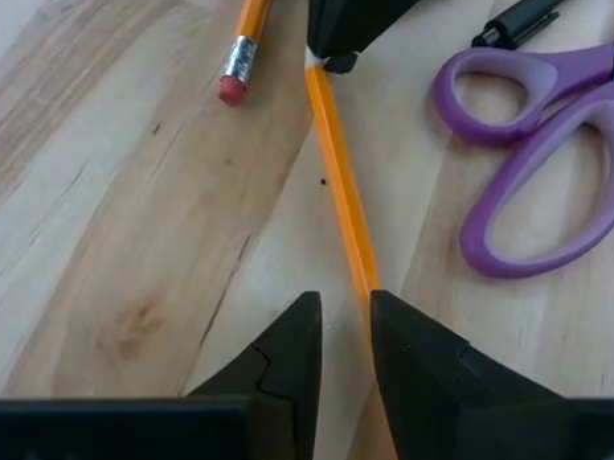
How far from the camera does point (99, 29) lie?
12.8 centimetres

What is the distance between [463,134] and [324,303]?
0.236 feet

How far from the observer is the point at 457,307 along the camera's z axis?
0.419 feet

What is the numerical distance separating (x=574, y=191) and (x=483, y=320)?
0.194 feet

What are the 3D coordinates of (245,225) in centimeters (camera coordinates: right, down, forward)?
(-1.7, -0.1, 12.2)

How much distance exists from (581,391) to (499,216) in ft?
0.193

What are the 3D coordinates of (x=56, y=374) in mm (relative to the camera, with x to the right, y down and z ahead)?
(-61, 35, 104)

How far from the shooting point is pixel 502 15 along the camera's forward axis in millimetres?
152

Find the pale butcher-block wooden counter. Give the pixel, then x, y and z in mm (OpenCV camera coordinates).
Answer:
(80, 231), at (-60, 1, 113)

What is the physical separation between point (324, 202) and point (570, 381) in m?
0.093

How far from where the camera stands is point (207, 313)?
0.114 meters

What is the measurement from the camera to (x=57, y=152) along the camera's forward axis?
0.384 feet

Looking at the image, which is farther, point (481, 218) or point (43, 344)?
point (481, 218)

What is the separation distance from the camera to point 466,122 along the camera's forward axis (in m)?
0.137

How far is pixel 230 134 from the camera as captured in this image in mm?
128

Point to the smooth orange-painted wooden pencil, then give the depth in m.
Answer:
(342, 172), 0.127 m

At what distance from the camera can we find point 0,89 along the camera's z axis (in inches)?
4.66

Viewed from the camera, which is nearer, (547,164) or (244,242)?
(244,242)

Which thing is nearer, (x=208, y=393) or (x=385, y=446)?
(x=208, y=393)
